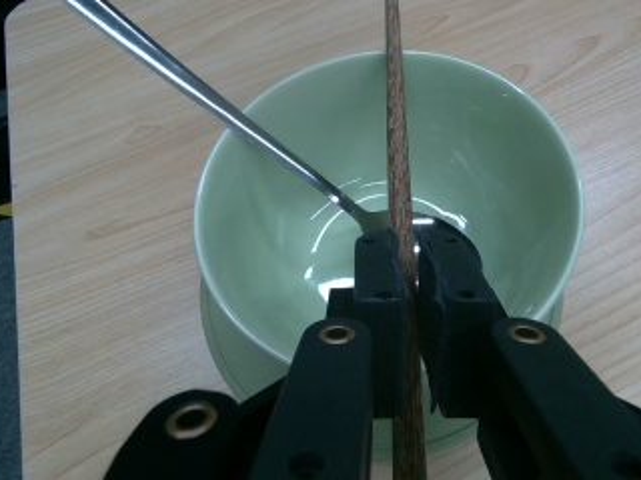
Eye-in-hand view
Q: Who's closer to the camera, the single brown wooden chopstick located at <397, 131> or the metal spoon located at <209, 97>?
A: the single brown wooden chopstick
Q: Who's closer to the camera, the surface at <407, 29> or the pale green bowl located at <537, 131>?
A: the pale green bowl located at <537, 131>
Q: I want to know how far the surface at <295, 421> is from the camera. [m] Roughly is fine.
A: 0.06 m
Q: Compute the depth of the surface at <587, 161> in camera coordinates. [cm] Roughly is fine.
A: 20 cm
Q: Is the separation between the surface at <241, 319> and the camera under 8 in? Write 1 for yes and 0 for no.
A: 1
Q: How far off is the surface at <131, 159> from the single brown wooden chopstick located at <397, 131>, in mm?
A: 179 mm
